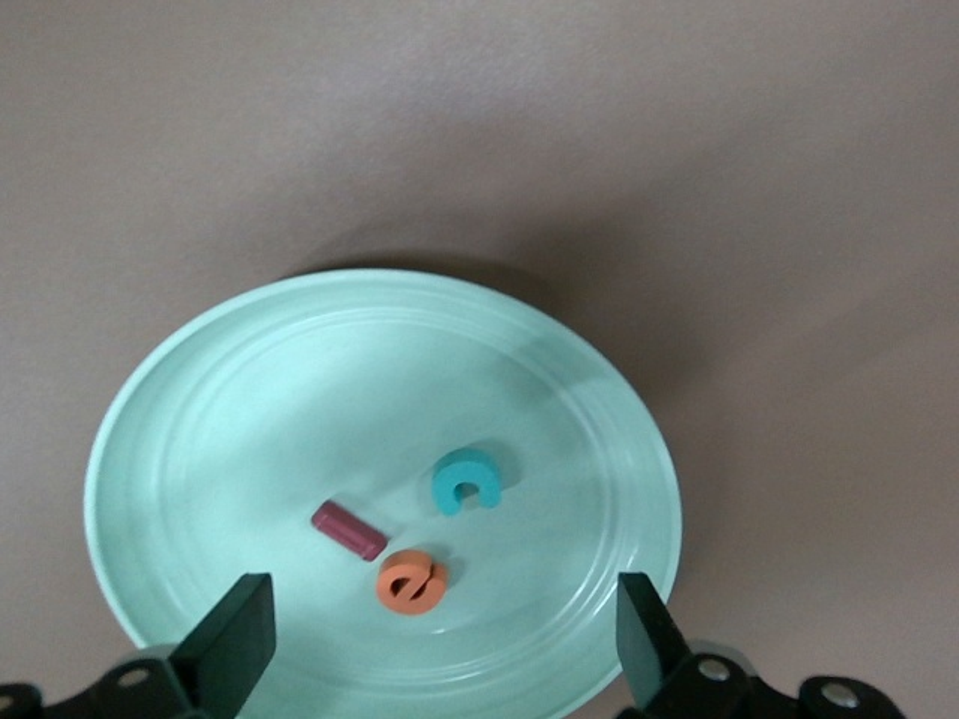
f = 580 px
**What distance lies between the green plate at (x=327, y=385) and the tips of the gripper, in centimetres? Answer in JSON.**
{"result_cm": 7.6}

